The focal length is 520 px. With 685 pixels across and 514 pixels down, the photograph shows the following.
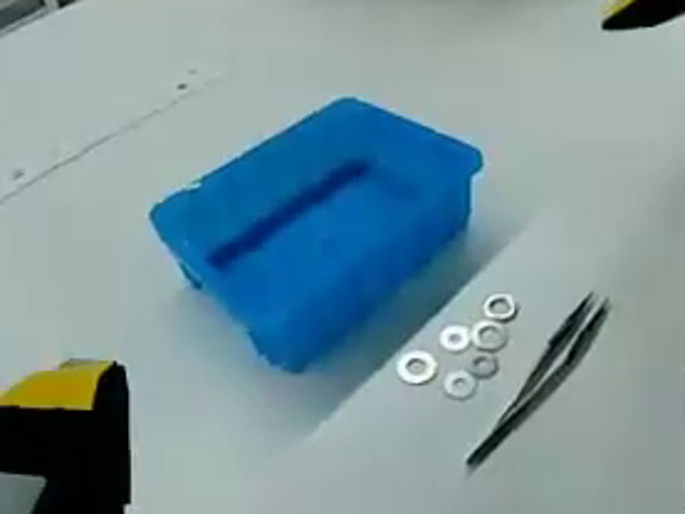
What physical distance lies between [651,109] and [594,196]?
0.145 meters

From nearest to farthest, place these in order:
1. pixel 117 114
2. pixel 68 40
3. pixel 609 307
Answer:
pixel 609 307 < pixel 117 114 < pixel 68 40

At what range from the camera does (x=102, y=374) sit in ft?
0.338

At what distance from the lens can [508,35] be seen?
51.9 centimetres

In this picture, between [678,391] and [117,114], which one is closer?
[678,391]

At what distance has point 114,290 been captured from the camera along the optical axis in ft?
1.063

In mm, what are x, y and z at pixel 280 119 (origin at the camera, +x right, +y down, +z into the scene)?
(-56, -119, 445)

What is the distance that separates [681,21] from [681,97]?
0.745 ft

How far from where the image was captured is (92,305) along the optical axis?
315mm

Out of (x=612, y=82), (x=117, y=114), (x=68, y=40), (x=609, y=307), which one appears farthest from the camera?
(x=68, y=40)

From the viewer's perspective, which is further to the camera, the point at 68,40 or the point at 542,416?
the point at 68,40

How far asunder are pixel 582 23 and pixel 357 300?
0.480 m

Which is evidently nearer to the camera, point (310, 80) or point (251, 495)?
point (251, 495)

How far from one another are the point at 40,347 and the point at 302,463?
0.185m

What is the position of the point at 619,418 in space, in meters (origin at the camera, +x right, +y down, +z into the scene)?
(0.129, 0.086, 0.221)

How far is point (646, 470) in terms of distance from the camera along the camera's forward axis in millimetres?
199

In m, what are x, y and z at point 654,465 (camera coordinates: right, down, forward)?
(0.138, 0.107, 0.200)

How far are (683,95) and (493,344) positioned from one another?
0.334 meters

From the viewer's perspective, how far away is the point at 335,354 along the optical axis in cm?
27.6

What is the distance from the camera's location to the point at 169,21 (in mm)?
684

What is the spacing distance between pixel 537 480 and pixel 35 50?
85.7cm

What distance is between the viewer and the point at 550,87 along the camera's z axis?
1.418ft

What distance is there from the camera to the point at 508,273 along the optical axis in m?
0.297
